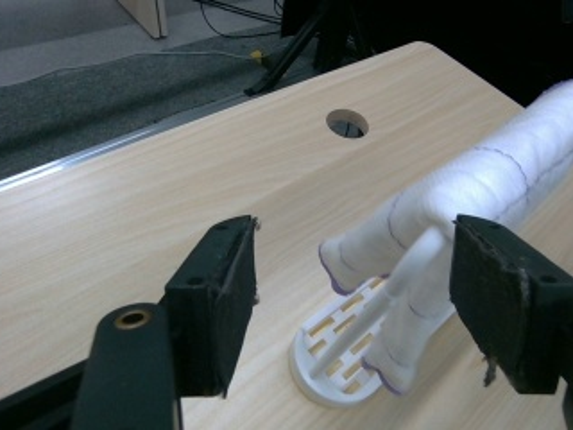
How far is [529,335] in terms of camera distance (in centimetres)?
6.5

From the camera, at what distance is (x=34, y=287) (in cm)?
28.5

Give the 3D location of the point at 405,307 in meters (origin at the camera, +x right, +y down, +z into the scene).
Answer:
(0.045, 0.035, 0.142)

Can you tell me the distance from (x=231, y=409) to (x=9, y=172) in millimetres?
1122

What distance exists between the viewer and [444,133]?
445mm

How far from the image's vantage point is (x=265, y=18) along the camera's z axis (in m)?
1.718

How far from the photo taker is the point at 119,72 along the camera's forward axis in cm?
139.1

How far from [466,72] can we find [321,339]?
0.454 m

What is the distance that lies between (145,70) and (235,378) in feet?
4.539

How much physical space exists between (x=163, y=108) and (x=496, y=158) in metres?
1.321

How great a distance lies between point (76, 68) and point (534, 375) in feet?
5.228

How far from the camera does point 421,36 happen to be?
1.166m

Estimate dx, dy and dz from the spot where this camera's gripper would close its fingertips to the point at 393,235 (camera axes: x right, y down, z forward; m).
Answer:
(0.018, 0.001, 0.029)

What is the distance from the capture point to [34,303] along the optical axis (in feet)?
0.913

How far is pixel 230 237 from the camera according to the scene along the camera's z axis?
8.7 centimetres

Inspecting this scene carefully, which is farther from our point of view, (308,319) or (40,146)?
(40,146)

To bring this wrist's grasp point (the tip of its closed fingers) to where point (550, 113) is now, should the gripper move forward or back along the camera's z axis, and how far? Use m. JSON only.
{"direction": "forward", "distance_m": 0.036}

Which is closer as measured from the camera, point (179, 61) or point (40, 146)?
point (40, 146)

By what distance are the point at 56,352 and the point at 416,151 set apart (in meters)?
0.368

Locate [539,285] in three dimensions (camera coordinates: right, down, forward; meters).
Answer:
(0.044, 0.012, 0.064)

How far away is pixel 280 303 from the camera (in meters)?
0.299

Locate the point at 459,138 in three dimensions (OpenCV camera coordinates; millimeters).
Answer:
(206, -91, 444)

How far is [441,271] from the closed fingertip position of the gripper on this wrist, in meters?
0.033

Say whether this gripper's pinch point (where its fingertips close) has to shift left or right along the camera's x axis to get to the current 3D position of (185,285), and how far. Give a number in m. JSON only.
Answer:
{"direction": "left", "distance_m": 0.039}

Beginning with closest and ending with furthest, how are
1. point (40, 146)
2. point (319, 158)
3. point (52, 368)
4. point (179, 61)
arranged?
1. point (52, 368)
2. point (319, 158)
3. point (40, 146)
4. point (179, 61)

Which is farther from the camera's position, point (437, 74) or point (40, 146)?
point (40, 146)

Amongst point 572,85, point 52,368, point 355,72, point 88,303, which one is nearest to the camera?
point 572,85
